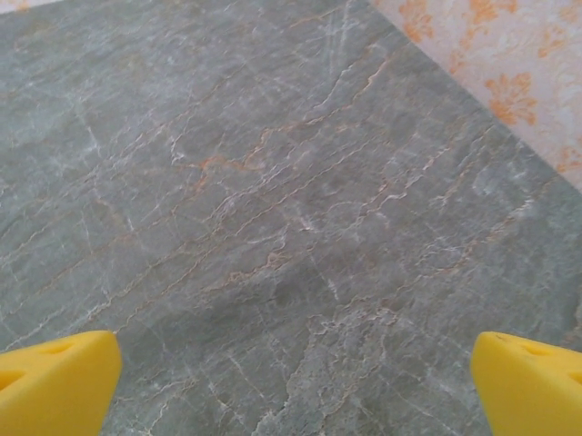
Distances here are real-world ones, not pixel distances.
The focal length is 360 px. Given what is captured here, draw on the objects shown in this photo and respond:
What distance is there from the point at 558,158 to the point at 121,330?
0.337m

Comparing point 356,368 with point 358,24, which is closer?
point 356,368

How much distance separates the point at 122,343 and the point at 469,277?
7.33 inches

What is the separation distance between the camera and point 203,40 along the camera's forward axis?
30.9cm

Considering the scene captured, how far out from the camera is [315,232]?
0.210 meters

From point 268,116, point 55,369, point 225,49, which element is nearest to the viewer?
point 55,369

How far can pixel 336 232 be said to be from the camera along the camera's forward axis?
210mm

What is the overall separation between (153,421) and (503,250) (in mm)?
203

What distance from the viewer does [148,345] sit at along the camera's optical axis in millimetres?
177

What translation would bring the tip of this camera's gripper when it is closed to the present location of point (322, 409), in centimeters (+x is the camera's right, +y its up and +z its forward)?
(1.2, -5.4, 6.9)

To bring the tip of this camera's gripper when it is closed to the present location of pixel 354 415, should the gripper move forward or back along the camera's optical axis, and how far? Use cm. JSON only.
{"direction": "forward", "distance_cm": 6.7}

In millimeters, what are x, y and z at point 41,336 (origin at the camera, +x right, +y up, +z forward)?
(-129, -62, 179)

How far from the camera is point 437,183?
0.750 ft

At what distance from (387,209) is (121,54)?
0.256 m

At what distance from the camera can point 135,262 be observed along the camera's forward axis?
200 millimetres

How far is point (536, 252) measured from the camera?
203 mm

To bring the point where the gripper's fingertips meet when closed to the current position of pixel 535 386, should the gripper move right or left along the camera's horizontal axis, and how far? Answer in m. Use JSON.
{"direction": "right", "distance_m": 0.048}

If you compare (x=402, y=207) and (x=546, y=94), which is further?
(x=546, y=94)

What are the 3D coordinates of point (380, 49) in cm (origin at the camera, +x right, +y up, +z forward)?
(7.3, 14.2, 30.2)

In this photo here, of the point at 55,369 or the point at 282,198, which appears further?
the point at 282,198

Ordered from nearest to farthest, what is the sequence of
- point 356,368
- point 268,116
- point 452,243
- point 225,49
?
point 356,368
point 452,243
point 268,116
point 225,49

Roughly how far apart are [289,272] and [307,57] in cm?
19.2

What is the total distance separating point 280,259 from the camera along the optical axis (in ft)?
0.659

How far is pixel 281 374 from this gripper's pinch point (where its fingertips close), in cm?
8.7

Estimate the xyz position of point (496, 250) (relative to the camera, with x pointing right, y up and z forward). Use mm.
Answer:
(117, -20, 204)

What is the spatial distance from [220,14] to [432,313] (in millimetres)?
314

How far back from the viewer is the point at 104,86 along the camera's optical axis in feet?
0.912
